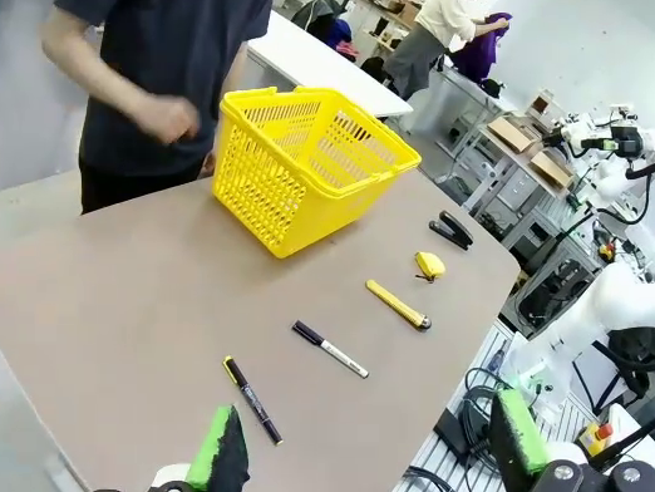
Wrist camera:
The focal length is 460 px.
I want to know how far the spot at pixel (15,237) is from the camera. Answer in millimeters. About 1492 mm
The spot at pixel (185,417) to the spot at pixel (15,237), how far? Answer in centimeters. About 147.2 cm
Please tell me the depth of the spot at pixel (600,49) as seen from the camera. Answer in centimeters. About 352.6 cm
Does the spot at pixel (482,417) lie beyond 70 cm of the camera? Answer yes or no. Yes
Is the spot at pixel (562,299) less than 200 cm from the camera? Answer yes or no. No
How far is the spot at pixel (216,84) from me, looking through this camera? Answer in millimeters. About 923 mm
